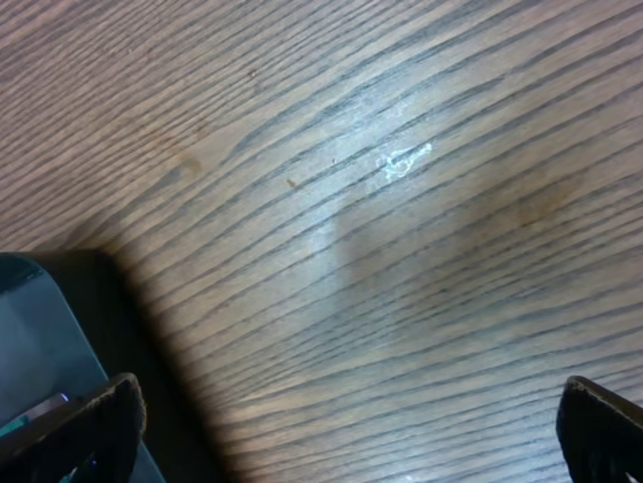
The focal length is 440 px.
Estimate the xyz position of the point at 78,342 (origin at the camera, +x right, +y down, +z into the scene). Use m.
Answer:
(-0.132, 0.055, 0.244)

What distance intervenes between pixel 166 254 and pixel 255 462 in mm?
119

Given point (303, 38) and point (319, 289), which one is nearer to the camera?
point (303, 38)

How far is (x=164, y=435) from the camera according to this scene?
20.7cm

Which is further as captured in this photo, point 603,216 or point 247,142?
point 247,142

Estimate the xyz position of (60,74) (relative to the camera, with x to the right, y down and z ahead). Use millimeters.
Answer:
(-127, -81, 218)

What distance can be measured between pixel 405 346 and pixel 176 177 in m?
0.135

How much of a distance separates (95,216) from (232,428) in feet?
0.430

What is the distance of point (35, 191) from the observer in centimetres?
23.5

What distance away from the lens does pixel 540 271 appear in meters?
0.178

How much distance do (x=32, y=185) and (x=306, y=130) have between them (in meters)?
0.151

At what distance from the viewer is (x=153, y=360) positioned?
8.84 inches

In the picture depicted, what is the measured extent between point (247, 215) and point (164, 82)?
7.2cm

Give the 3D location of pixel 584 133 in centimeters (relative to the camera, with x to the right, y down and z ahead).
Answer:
(10.4, -4.3, 16.4)

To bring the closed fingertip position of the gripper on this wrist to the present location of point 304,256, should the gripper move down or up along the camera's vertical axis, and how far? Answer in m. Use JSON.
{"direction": "up", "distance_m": 0.027}

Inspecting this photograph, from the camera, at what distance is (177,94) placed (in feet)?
0.672

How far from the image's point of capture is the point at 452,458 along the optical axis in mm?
205

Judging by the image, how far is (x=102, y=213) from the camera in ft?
0.747

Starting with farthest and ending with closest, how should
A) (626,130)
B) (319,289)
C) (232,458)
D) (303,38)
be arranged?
(232,458) > (319,289) > (303,38) > (626,130)

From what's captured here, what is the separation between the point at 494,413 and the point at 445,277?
2.71 inches

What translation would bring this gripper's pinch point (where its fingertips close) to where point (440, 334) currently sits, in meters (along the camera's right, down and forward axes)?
(0.048, 0.008, 0.100)

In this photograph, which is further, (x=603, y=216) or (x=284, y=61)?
(x=284, y=61)

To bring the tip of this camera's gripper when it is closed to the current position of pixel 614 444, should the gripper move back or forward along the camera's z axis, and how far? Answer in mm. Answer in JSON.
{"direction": "back", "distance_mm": 22}

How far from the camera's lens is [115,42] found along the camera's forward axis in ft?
0.681

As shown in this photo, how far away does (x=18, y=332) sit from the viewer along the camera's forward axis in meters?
0.253

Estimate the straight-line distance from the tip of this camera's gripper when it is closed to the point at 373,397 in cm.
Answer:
12.3

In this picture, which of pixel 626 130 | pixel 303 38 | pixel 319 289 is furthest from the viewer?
pixel 319 289
